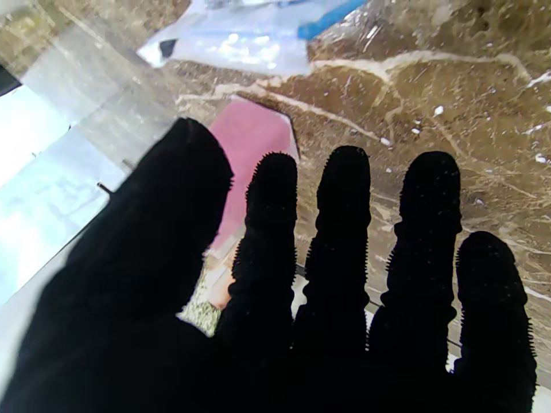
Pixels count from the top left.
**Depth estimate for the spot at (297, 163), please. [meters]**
0.280 meters.

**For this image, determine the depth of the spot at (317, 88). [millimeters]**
189 millimeters.

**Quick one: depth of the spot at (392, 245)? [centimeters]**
29.9 centimeters.

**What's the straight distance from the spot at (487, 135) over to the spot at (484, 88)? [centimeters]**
2.6 centimeters.

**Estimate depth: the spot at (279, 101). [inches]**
8.8 inches.

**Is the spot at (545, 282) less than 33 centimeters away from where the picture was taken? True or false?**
True.

